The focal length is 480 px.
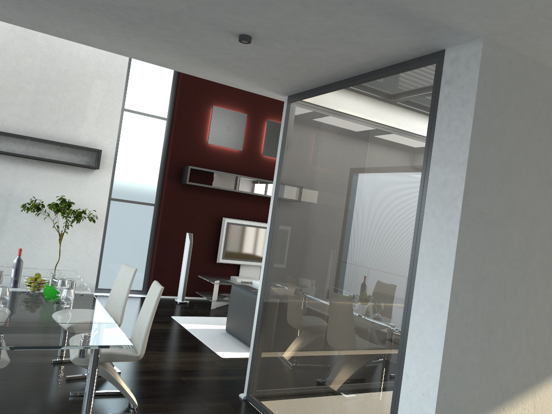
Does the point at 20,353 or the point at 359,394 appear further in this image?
the point at 20,353

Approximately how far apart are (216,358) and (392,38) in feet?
12.7

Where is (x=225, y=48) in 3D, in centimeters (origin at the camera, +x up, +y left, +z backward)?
(108, 34, -324)

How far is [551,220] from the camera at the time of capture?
2.91m

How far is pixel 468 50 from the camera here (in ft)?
8.52

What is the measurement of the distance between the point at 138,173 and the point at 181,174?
708 mm

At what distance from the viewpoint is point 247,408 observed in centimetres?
400

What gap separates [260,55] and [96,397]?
2.92 meters

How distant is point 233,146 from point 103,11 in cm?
578

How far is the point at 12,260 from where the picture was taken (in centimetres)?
704

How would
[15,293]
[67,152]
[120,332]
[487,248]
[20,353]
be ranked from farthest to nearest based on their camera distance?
1. [67,152]
2. [20,353]
3. [15,293]
4. [120,332]
5. [487,248]

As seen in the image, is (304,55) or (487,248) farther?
(304,55)

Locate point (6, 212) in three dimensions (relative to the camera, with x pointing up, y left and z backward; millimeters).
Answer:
(-83, 3926, -6970)

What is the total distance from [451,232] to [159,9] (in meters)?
2.05

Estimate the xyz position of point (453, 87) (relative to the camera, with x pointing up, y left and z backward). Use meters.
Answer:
(0.67, -0.99, -2.65)

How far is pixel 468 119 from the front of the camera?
253 centimetres

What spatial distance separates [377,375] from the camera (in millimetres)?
2871

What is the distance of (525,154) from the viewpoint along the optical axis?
2.75 metres

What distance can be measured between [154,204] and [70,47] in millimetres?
2779

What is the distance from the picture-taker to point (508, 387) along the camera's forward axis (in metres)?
2.77

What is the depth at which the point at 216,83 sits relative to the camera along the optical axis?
8487 millimetres

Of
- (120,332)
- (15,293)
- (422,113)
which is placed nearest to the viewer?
(422,113)

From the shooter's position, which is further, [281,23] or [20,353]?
[20,353]
